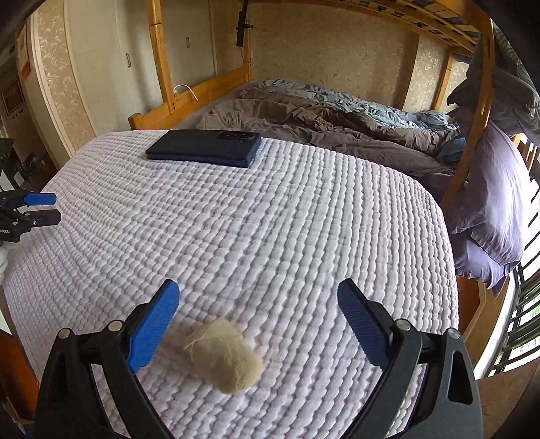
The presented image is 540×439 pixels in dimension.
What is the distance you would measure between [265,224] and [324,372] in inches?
5.35

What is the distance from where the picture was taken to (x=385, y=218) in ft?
0.633

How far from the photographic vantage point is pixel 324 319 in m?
0.138

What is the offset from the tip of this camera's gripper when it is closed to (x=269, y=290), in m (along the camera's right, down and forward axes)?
(0.006, 0.012, 0.024)

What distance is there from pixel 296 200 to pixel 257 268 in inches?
3.32

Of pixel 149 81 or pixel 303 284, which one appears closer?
pixel 303 284

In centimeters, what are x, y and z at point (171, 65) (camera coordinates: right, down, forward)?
(-81.8, -150.0, 135.5)

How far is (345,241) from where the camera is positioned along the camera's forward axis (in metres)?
0.178

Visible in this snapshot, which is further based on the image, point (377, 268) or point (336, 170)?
point (336, 170)

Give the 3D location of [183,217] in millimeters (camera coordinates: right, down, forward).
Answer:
(-77, -10, 200)

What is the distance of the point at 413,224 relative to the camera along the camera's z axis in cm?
18.7

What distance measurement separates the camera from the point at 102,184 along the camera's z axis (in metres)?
0.243

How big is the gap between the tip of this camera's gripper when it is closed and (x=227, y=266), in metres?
0.046

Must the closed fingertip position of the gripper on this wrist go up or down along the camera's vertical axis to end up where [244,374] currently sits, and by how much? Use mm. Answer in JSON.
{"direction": "down", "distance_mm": 42}

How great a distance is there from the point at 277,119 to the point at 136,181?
3.378 ft

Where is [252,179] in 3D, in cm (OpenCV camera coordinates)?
(-0.7, -5.4, 22.9)

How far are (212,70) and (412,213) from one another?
2622mm

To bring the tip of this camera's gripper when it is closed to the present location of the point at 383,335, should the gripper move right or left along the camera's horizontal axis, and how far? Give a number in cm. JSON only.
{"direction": "right", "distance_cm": 4.8}

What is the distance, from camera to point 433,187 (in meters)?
0.710

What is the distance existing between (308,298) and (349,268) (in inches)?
1.78

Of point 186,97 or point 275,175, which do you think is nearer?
point 275,175

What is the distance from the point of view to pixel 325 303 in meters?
0.146

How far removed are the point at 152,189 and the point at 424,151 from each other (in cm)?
145.8

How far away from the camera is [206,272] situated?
16.3 cm

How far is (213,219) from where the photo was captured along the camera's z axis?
196mm

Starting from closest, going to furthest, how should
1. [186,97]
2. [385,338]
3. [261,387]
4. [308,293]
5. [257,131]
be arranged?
[385,338], [261,387], [308,293], [257,131], [186,97]

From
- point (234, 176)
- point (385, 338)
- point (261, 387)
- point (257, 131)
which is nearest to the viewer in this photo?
point (385, 338)
